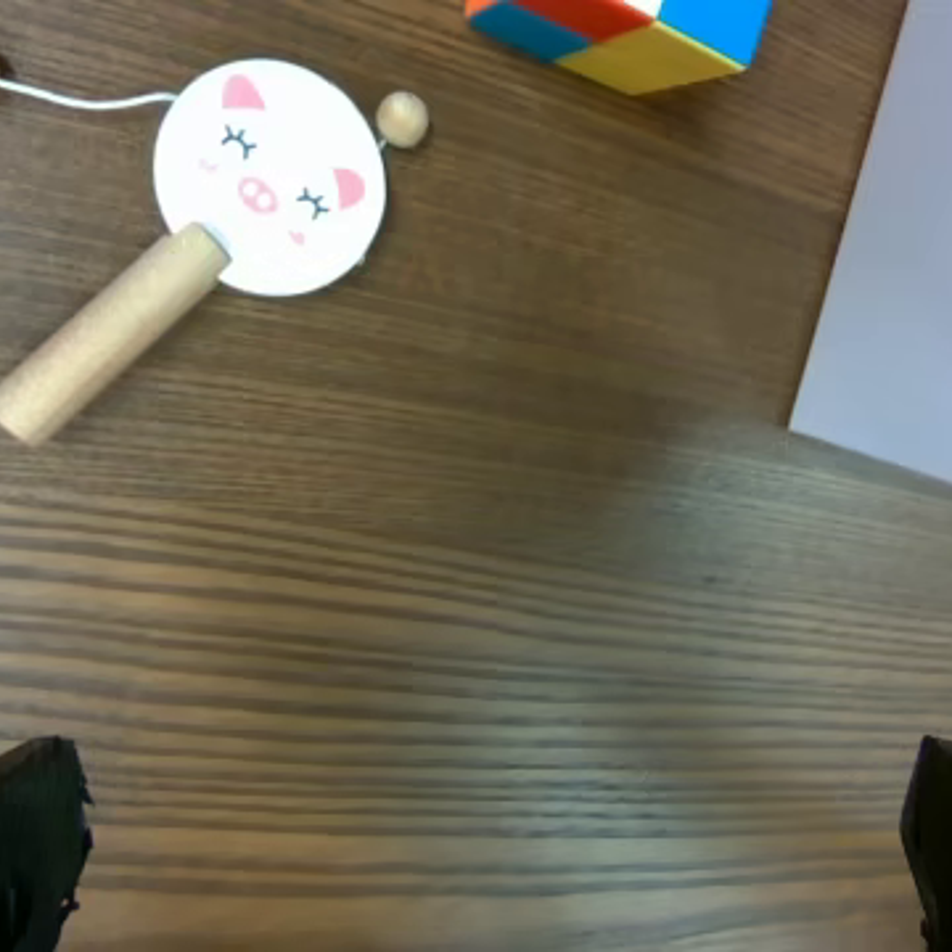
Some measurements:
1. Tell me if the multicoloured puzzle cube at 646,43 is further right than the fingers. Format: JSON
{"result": true}
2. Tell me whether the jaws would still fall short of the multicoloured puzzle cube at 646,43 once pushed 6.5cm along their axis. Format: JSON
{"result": true}
